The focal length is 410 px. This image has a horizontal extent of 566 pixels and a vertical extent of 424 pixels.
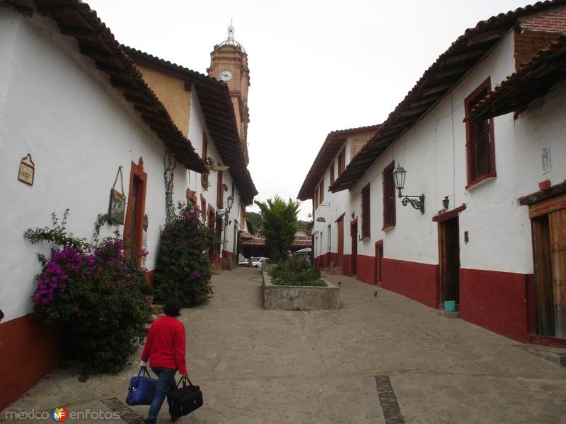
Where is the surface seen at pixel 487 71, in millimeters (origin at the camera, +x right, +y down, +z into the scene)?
(3393, -2347, 6820)

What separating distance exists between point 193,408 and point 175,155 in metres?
7.49

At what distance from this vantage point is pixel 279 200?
22578 millimetres

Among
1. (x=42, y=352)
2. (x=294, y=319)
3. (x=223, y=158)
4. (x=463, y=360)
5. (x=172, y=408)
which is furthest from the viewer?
(x=223, y=158)

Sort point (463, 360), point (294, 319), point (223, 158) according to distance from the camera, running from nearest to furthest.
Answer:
1. point (463, 360)
2. point (294, 319)
3. point (223, 158)

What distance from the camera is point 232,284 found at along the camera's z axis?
1280cm

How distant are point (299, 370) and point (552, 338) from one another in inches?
130

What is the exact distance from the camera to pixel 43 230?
4.37 metres

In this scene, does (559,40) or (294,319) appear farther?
(294,319)

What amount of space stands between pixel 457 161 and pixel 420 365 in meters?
4.23

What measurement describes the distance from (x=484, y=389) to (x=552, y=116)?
3441 mm

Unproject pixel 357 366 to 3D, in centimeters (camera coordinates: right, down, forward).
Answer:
(99, 205, 543)

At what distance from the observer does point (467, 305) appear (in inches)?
290

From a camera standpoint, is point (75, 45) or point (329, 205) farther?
point (329, 205)

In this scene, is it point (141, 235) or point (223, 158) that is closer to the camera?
point (141, 235)

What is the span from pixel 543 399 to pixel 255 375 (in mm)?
3140

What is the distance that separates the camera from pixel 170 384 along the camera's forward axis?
370cm

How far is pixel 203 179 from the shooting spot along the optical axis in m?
13.9

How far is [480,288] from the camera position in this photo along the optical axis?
686 centimetres

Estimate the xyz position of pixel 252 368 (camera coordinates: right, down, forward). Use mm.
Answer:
(-396, 2065, 5406)

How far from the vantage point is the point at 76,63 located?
16.6ft

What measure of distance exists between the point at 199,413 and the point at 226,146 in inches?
498

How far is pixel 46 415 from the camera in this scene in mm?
3799
